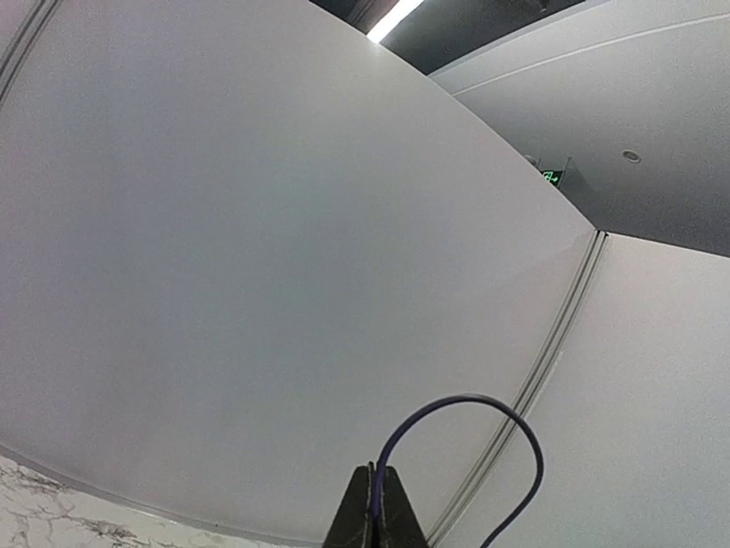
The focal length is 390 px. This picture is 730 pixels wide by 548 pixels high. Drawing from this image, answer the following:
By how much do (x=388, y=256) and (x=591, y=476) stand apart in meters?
0.601

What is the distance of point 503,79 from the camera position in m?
2.047

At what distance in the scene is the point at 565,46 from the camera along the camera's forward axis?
149.1cm

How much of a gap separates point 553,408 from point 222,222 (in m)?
0.775

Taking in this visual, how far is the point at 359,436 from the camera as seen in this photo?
2.326 feet

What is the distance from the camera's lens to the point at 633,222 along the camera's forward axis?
2.571 metres

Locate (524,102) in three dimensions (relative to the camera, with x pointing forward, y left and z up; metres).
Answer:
(2.145, -0.969, 1.143)

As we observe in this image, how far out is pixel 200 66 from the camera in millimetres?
483

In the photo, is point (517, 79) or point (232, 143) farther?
point (517, 79)

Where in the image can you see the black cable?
(456,400)

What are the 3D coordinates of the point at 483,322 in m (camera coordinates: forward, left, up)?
(0.761, -0.226, -0.083)

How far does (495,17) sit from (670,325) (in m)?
2.288

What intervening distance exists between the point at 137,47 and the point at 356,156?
0.402m

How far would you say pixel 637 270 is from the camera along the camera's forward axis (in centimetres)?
72.7

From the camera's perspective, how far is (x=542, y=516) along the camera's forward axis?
0.663 m

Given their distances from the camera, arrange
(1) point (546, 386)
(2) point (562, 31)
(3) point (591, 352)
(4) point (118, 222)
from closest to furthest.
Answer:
(4) point (118, 222) → (3) point (591, 352) → (1) point (546, 386) → (2) point (562, 31)

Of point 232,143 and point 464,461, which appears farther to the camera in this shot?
point 464,461

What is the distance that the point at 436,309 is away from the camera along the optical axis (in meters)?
0.713
